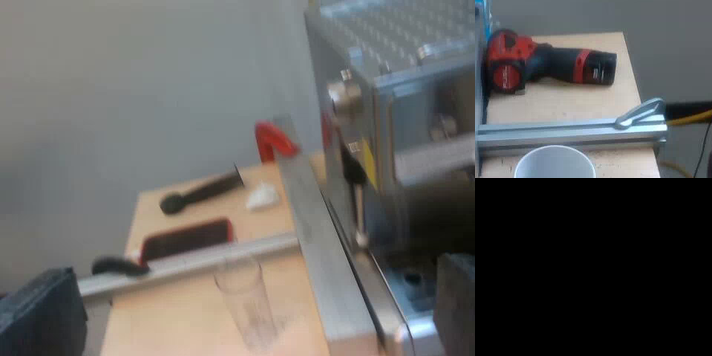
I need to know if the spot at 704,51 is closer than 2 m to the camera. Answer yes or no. yes
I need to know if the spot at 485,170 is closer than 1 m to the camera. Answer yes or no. yes
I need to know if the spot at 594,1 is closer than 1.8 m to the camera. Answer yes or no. yes
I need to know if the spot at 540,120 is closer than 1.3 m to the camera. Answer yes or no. yes
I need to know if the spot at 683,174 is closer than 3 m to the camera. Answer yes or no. yes
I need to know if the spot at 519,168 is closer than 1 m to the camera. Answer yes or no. yes
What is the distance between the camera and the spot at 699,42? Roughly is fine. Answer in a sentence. I'd say 1.4 m.
